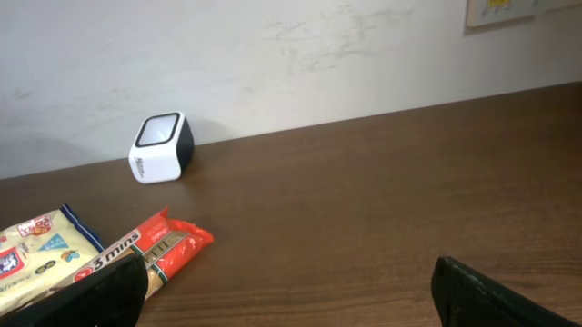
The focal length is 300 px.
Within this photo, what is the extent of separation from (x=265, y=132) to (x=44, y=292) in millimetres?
441

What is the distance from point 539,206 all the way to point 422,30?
1.204 feet

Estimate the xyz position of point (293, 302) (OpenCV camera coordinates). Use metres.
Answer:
(0.005, 0.130, 0.274)

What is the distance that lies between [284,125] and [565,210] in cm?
46.2

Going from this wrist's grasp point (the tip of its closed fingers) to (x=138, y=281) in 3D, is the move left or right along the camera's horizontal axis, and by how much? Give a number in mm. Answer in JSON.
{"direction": "left", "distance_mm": 46}

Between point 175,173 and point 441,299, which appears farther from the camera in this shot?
point 175,173

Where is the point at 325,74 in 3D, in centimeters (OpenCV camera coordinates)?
(7.2, -17.4, 58.0)

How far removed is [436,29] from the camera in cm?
54.0

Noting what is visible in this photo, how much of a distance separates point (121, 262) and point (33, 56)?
689 millimetres

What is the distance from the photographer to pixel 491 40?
0.552 metres

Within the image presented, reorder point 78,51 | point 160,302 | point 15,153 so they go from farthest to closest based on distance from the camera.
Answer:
point 15,153 → point 78,51 → point 160,302

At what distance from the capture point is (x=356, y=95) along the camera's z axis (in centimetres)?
60.2

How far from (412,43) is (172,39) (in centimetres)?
44.9

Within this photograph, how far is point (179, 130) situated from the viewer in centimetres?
53.1

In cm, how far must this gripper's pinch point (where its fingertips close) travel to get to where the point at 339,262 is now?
22.6

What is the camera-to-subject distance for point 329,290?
0.277 meters

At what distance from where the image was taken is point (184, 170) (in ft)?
1.775

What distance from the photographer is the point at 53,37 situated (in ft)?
1.782

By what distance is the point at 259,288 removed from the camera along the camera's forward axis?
0.294m

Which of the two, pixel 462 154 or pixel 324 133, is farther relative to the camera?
pixel 324 133

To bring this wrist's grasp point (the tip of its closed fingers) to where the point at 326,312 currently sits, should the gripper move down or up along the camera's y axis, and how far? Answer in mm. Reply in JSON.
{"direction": "down", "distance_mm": 98}

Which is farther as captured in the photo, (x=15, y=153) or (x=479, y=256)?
(x=15, y=153)

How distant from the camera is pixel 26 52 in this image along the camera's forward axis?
0.556 m

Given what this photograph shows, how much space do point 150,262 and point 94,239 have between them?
0.134 meters

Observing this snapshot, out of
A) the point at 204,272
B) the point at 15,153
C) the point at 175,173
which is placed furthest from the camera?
the point at 15,153

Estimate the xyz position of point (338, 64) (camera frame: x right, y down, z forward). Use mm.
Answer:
(97, -191, 570)

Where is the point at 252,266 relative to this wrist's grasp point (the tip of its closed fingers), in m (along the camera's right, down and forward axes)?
(-0.039, 0.078, 0.224)
